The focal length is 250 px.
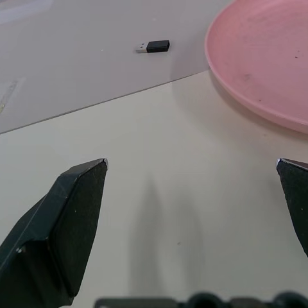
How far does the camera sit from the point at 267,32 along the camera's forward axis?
0.226 meters

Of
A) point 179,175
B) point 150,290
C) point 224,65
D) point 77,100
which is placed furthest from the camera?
point 77,100

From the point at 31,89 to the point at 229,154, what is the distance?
24.7 centimetres

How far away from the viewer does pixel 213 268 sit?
0.416ft

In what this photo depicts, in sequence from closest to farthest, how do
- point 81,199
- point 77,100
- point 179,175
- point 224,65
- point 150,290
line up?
1. point 81,199
2. point 150,290
3. point 179,175
4. point 224,65
5. point 77,100

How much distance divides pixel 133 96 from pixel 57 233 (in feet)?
0.615

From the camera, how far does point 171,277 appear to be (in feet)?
0.433

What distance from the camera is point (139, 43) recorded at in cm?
29.1

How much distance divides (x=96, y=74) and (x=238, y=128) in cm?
17.3

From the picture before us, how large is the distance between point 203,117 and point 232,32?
9.8 centimetres

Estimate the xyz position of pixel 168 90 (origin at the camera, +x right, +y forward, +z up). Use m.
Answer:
(0.014, 0.225, 0.056)

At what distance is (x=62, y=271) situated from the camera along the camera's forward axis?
6.6 centimetres

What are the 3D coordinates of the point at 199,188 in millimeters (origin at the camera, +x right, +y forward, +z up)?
(29, 156, -22)

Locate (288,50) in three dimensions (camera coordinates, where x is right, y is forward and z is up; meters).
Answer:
(0.114, 0.206, 0.088)

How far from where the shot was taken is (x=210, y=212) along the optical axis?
0.145m

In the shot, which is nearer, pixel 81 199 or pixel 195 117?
pixel 81 199

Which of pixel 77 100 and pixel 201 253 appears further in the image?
pixel 77 100

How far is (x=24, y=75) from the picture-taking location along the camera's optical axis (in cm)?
32.8

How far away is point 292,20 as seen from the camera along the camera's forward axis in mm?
227

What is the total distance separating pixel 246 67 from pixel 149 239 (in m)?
0.156

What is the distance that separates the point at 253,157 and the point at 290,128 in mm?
28

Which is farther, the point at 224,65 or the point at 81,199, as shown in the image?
the point at 224,65

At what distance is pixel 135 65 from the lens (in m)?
0.266
